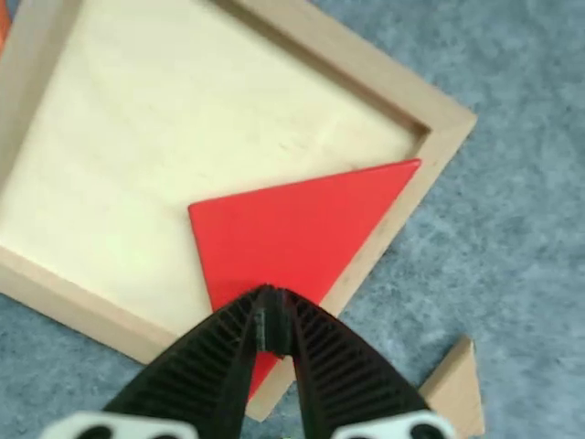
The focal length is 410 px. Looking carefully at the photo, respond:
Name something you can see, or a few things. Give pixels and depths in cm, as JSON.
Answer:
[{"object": "wooden tray", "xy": [74, 303], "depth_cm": 13.2}]

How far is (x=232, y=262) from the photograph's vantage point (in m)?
0.126

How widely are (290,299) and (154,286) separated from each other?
0.050 m

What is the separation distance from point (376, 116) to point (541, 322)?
9.1cm

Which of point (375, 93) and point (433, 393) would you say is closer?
point (375, 93)

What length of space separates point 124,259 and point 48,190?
0.031m

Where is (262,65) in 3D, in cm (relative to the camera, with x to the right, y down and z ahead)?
(-1.1, -4.4, 11.9)

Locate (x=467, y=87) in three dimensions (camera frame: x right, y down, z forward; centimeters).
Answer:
(4.9, -3.9, 12.2)

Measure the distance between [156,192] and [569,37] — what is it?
130 millimetres

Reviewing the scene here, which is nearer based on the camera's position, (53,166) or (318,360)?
(318,360)

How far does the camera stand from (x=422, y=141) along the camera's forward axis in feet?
0.390

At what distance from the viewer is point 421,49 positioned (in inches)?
4.71

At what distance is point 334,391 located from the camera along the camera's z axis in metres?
0.083

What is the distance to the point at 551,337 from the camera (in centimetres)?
14.3

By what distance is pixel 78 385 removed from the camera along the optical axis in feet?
0.492

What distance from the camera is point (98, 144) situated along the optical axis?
0.411 feet

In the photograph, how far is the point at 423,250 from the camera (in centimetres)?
13.5

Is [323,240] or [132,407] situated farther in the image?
[323,240]
